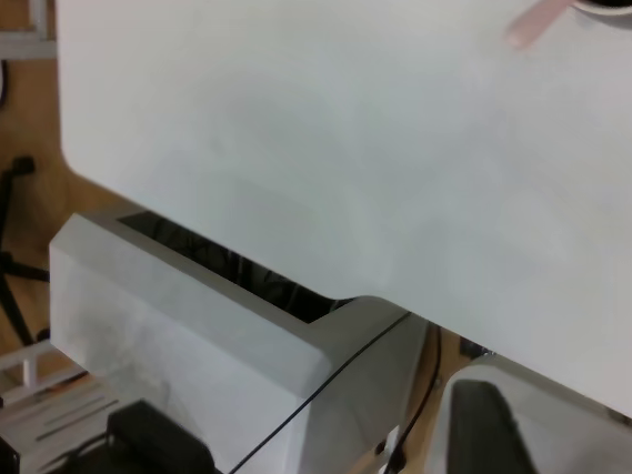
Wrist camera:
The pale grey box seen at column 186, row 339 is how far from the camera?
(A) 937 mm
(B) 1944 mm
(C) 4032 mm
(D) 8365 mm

A

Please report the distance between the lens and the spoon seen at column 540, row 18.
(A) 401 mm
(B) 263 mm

A

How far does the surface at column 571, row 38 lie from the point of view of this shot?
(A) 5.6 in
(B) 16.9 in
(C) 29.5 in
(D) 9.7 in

B

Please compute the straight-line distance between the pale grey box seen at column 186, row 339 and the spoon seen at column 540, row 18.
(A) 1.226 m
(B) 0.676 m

B

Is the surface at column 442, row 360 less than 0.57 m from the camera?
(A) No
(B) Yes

A

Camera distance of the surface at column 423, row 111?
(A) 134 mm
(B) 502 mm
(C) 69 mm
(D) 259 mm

B

